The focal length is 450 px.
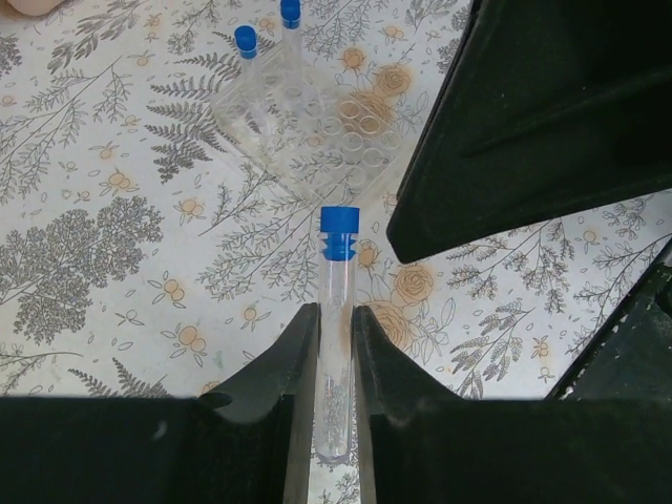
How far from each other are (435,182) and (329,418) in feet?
0.264

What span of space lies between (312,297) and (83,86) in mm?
254

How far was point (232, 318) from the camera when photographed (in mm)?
306

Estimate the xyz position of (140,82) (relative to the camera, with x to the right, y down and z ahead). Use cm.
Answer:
(-15.8, -13.7, 36.6)

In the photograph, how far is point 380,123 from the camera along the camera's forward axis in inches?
14.08

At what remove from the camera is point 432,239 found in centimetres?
13.0

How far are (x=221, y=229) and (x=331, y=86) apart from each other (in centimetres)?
14.8

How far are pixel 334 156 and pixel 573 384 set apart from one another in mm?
232

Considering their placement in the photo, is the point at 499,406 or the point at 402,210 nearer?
the point at 499,406

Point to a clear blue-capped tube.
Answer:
[338, 274]

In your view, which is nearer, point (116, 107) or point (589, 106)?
point (589, 106)

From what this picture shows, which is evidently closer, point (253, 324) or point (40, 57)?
point (253, 324)

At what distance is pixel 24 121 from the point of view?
1.156ft

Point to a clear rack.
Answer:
(307, 126)

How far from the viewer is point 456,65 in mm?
119

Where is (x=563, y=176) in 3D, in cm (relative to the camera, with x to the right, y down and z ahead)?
(5.9, -1.9, 11.6)

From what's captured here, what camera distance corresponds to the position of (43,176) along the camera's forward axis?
13.27 inches

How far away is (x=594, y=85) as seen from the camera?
10.6cm

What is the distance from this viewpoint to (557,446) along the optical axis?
3.1 cm
